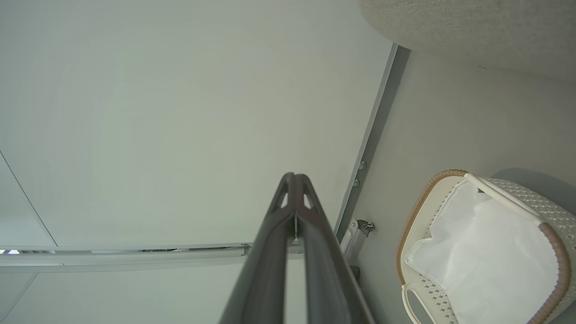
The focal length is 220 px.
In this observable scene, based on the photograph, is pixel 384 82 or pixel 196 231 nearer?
pixel 384 82

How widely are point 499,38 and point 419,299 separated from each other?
19.18 inches

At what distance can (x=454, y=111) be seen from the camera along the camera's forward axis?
0.520 m

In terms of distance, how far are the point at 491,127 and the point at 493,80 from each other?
9.4 cm

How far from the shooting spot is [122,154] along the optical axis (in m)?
0.669

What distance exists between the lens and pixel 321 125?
0.739 m

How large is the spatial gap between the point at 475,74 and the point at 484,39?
14.64 inches

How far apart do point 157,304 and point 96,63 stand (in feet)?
2.383

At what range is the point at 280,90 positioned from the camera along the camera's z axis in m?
0.663

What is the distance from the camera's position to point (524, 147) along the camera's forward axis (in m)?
0.374

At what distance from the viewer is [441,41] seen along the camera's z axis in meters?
0.245

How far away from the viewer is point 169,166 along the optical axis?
0.721 m

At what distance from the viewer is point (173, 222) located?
84.2 cm

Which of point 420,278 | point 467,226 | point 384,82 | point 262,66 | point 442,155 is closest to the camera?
point 467,226

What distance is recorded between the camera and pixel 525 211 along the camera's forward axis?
0.254 meters

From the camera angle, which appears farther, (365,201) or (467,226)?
(365,201)

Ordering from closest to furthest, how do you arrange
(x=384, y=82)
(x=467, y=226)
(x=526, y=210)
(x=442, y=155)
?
1. (x=526, y=210)
2. (x=467, y=226)
3. (x=442, y=155)
4. (x=384, y=82)

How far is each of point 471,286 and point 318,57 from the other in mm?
635

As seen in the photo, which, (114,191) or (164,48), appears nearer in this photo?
(164,48)

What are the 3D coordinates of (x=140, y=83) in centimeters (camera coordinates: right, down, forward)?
(-39.4, -20.8, 58.2)

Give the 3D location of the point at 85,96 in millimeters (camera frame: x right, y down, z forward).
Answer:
(-538, -173, 569)

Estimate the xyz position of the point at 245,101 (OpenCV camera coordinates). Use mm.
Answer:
(-125, -179, 666)

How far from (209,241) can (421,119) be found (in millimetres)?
896
